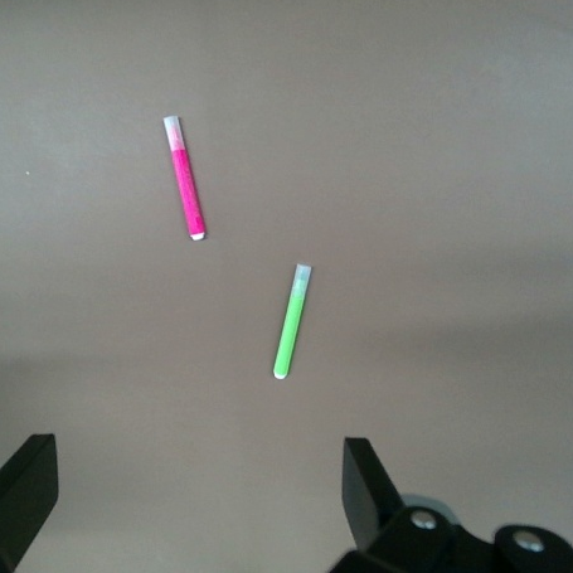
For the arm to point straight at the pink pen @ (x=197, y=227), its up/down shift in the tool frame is 7 cm up.
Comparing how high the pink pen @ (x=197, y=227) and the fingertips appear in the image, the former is higher.
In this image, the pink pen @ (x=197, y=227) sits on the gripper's left.
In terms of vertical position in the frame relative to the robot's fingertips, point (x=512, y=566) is further down.
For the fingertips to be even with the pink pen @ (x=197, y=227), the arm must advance 38 cm.
